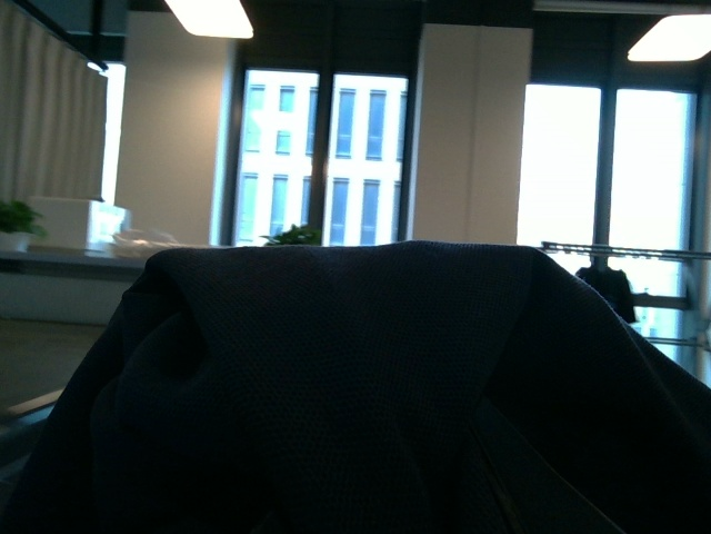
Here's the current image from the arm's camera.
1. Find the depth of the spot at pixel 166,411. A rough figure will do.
7 cm
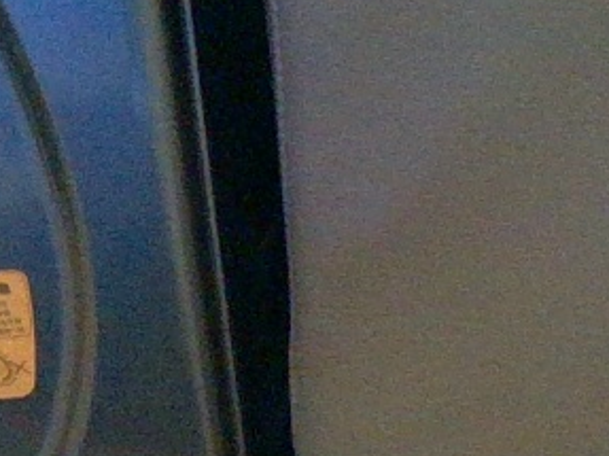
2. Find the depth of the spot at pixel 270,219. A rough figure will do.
32 cm
